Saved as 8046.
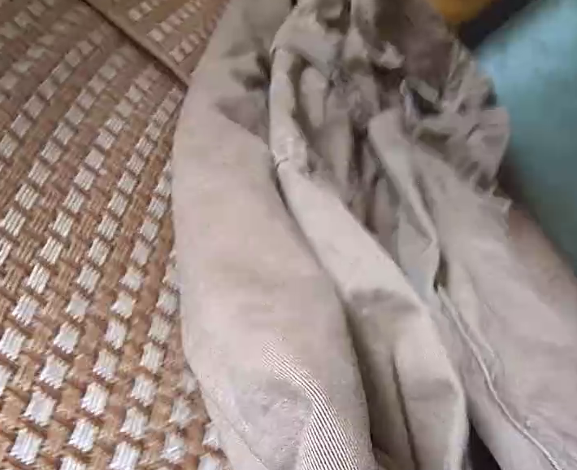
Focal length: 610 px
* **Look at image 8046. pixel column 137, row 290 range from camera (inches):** 9.5
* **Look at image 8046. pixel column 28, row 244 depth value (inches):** 8.5
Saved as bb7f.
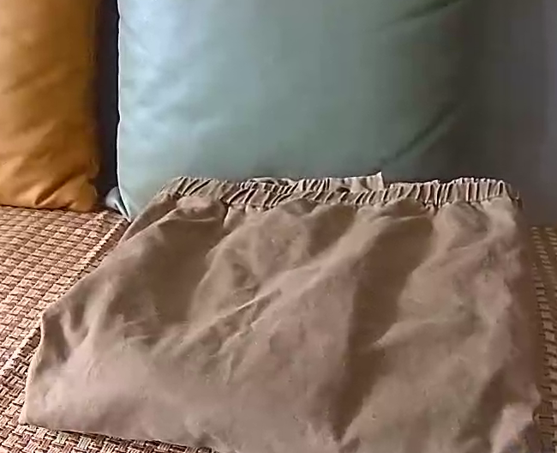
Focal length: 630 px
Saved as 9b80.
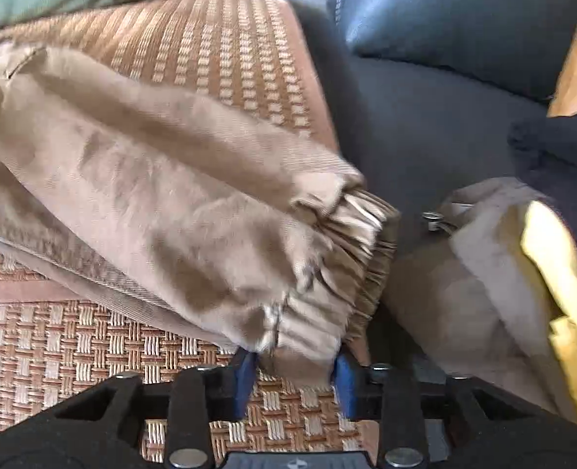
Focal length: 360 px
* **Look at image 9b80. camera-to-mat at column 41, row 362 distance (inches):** 5.4
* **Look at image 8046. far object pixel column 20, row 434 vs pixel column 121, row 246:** pixel column 121, row 246
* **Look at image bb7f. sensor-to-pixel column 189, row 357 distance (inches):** 15.7
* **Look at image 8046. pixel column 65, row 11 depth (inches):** 11.4
